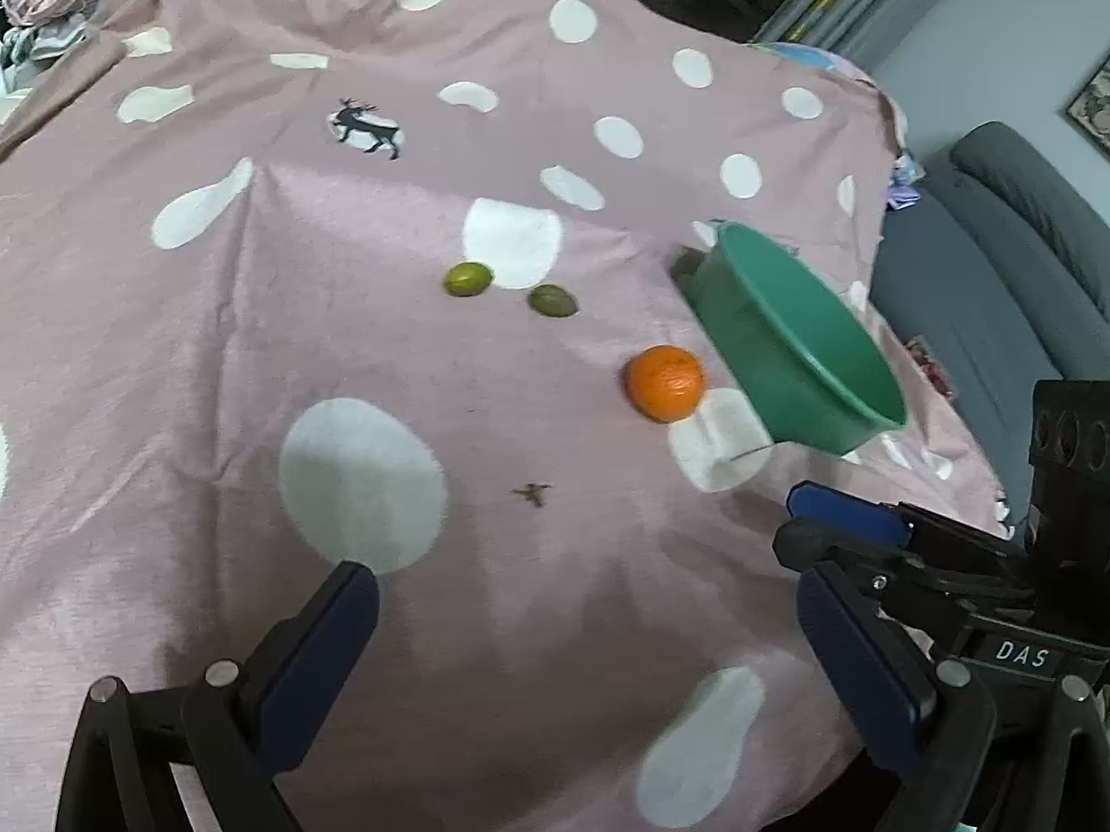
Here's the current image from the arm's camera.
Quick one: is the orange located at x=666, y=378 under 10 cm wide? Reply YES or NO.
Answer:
YES
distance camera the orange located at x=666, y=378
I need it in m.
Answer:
0.267 m
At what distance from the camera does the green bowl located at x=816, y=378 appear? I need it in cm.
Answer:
27.5 cm
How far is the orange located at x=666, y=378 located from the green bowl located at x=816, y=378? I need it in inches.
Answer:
3.7 in
